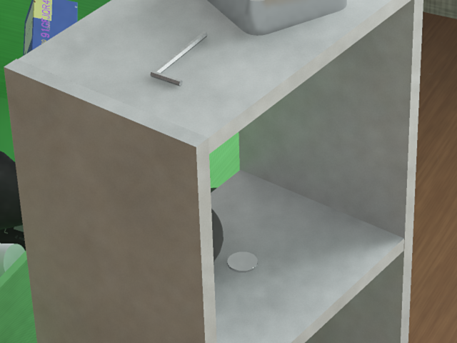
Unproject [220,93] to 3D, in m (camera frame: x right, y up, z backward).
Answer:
(-0.005, 0.049, -1.065)

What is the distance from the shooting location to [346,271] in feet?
4.164

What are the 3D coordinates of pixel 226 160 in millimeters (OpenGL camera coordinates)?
(-2, 10, -1615)

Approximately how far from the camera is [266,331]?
121.7 centimetres

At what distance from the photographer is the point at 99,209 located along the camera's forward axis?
3.632 feet

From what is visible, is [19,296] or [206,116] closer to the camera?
[206,116]

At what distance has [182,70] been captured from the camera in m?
1.088

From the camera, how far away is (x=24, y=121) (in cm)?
111.1

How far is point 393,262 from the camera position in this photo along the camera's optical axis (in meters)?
1.320

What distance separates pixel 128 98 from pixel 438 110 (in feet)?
2.781

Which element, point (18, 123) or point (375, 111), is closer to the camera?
point (18, 123)

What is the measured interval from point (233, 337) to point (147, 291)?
0.382ft

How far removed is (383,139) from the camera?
4.144ft

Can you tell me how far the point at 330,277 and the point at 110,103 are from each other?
0.280 meters

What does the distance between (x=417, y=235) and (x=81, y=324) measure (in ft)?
1.884

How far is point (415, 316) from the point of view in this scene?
1582 millimetres

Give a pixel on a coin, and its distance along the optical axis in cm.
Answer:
(242,261), 127.8 cm

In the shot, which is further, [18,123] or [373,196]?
[373,196]
